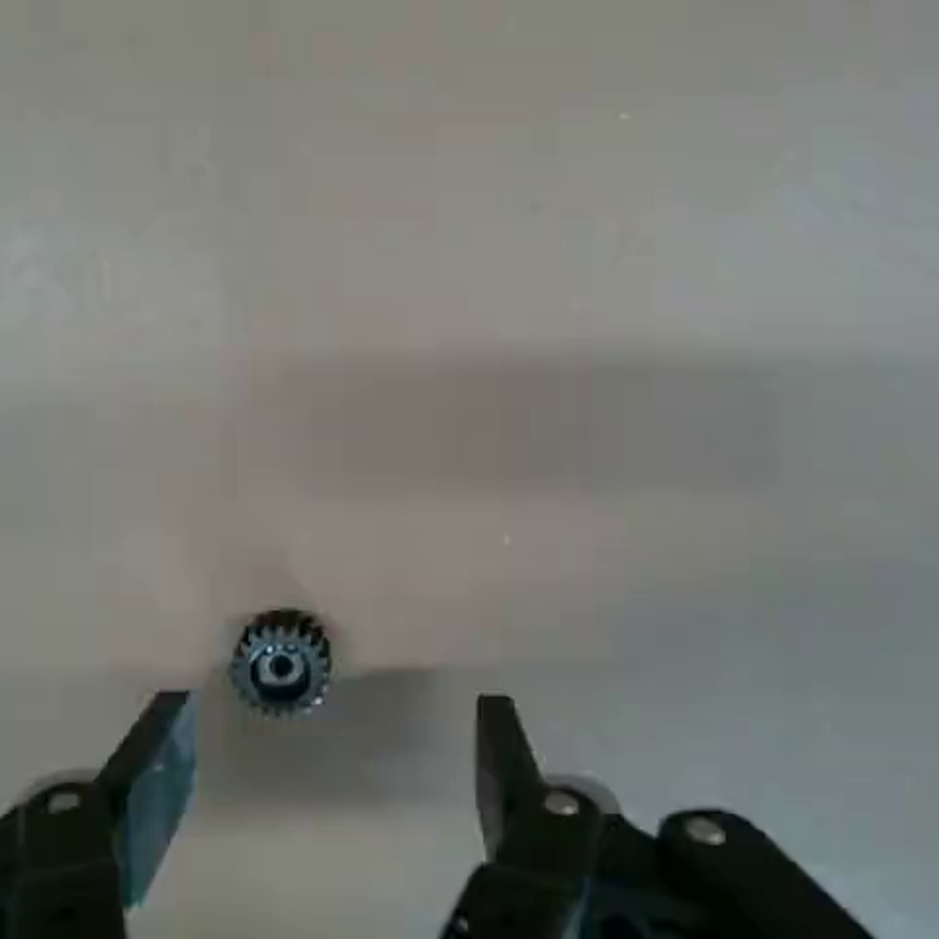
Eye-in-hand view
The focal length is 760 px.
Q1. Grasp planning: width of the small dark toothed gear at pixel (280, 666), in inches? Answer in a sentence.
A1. Side to side, the width of the small dark toothed gear at pixel (280, 666) is about 0.9 in.

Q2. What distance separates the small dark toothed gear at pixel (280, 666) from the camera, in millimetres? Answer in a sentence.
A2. The camera sees the small dark toothed gear at pixel (280, 666) at a depth of 167 mm.

